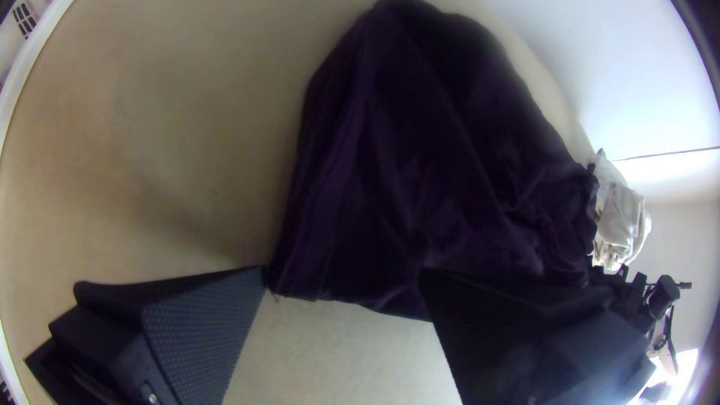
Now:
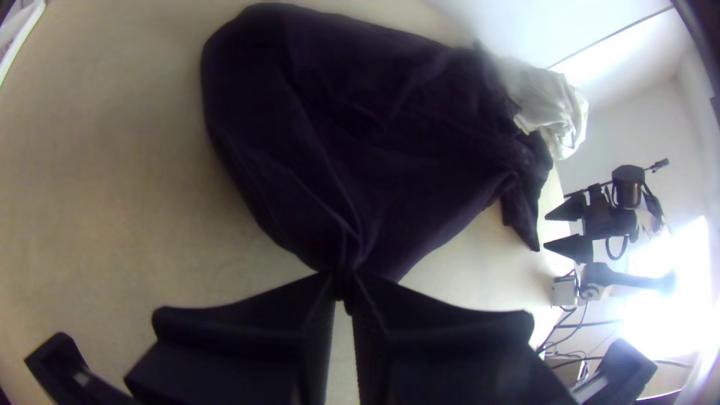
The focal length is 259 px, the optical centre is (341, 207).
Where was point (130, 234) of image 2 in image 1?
[294, 395]
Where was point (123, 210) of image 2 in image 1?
[287, 374]
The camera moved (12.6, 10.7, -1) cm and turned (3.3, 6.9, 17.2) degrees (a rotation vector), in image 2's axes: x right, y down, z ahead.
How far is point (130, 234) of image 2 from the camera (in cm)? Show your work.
In image 1: (294, 395)
Lens distortion: too large to triangulate
Depth by eye ~ 12.3 cm
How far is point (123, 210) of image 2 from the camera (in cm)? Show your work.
In image 1: (287, 374)
Lens distortion: too large to triangulate
Depth by eye ~ 12.3 cm
